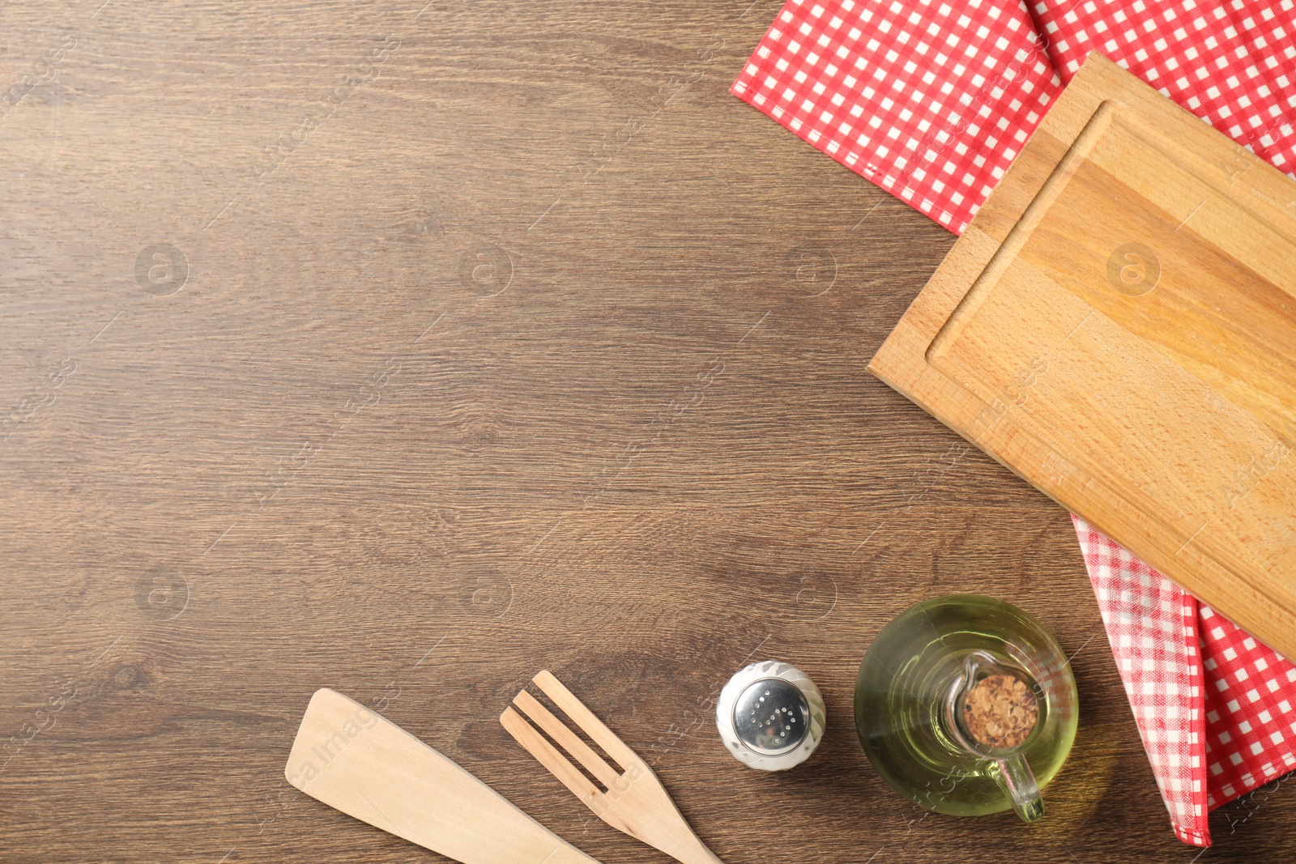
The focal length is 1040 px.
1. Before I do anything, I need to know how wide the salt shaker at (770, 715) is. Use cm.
5.4
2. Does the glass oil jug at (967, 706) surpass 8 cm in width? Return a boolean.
True
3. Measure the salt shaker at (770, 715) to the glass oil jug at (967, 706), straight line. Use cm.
9.4
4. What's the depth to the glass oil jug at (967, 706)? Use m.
0.477
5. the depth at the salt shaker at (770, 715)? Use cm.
51.3
